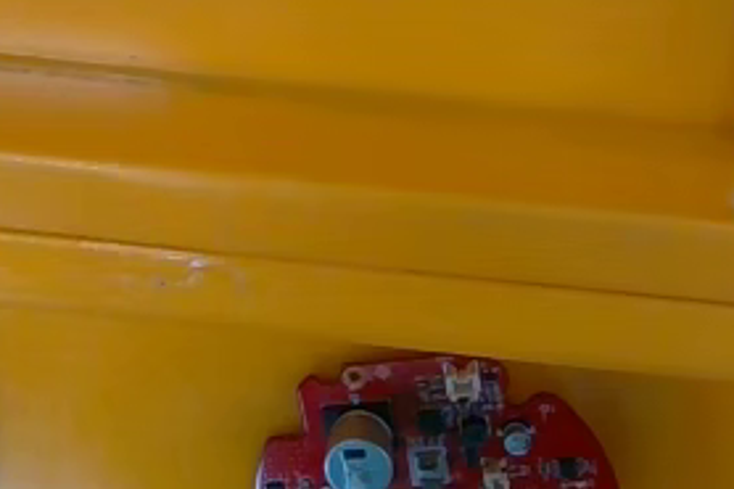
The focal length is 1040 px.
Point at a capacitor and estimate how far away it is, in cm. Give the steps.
Pixel: (363, 453)
Edge pixels: (326, 455), (392, 455)
Size in pixels = 392 - 326 = 66 px
True size ≈ 1.5 cm
Depth = focal length × true size / size in pixels = 1040 × 1.5 / 66 = 23.6 cm
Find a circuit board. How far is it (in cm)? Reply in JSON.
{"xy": [481, 477], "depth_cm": 25.5}
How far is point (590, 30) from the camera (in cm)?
24.3
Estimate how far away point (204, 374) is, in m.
0.26
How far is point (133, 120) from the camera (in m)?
0.21
